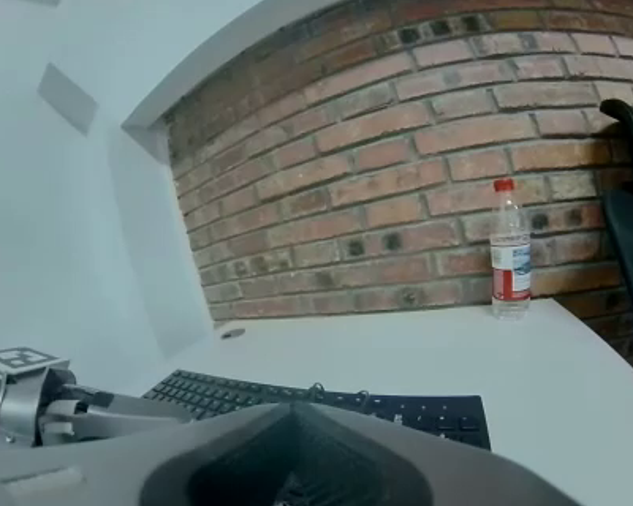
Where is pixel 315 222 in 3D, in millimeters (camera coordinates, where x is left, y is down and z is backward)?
(2, -76, -593)

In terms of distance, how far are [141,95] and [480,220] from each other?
926 millimetres

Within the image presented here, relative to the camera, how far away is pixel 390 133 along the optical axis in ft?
1.654

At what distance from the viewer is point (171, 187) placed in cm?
75.8

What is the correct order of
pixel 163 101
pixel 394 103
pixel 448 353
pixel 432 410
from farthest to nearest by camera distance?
pixel 163 101, pixel 394 103, pixel 448 353, pixel 432 410

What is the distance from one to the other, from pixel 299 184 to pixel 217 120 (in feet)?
1.151

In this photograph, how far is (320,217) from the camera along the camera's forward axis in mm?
587

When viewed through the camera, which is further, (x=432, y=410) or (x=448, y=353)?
(x=448, y=353)

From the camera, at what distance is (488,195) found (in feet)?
1.460

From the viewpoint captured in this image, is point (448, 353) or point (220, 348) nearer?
point (448, 353)

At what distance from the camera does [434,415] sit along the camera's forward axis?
0.191 meters

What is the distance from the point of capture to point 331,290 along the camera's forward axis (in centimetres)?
60.0

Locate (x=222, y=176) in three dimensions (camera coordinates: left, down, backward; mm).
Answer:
(276, -236, -683)

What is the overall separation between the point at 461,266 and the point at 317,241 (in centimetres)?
33.6

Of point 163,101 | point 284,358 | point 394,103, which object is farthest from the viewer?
point 163,101

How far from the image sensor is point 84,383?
436 millimetres

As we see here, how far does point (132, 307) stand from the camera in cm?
57.8

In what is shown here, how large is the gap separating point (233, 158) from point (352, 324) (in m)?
0.559

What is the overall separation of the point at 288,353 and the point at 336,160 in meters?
0.443

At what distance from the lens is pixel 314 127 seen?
1.850 feet

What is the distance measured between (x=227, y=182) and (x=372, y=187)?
417 mm

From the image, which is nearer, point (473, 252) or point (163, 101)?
point (473, 252)

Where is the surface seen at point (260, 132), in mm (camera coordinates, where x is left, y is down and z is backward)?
(146, -331, -618)
